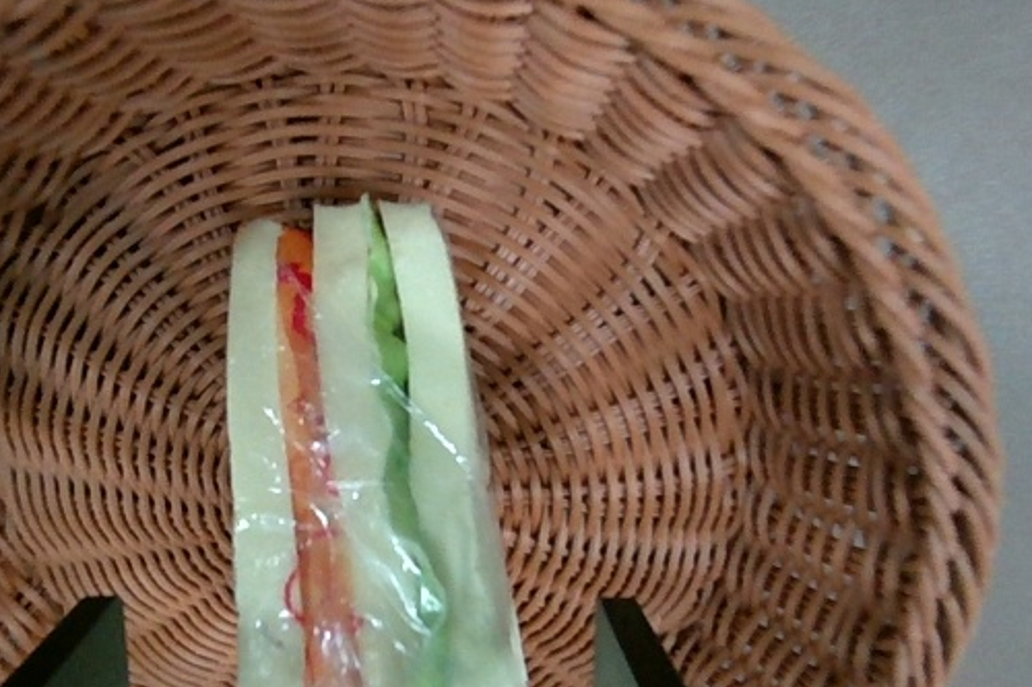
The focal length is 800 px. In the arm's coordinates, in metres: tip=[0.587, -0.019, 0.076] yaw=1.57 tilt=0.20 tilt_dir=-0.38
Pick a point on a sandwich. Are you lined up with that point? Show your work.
Sandwich: at (360, 549)
Where the gripper would land: (367, 609)
Offset right in the picture ≈ 0.000 m
Offset up in the picture ≈ 0.019 m
Picture right, in the arm's axes = (cos(yaw), sin(yaw)) = (cos(1.57), sin(1.57)) = (0.001, 1.000)
Picture up, in the arm's axes = (-sin(yaw), cos(yaw)) = (-1.000, 0.001)
Move = offset right · picture right + offset up · picture up = 0.000 · (0.001, 1.000) + 0.019 · (-1.000, 0.001) = (-0.019, 0.000) m
Goal = tip + move = (0.587, -0.019) + (-0.019, 0.000) = (0.568, -0.019) m
Distance to move = √((-0.019)² + 0.000²) = 0.019 m
Lined up (within 0.02 m)? 0.019 < 0.02, so yes
